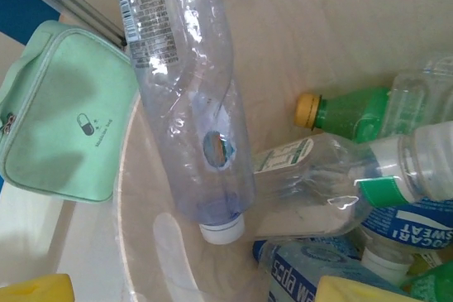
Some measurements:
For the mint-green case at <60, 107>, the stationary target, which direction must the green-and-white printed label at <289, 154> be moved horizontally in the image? Left.
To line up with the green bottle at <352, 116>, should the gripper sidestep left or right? Right.
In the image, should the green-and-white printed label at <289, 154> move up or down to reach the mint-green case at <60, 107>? Up.
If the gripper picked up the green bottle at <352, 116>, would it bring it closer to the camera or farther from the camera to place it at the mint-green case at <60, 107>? Farther.
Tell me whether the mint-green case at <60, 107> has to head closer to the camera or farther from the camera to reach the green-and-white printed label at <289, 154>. Closer.
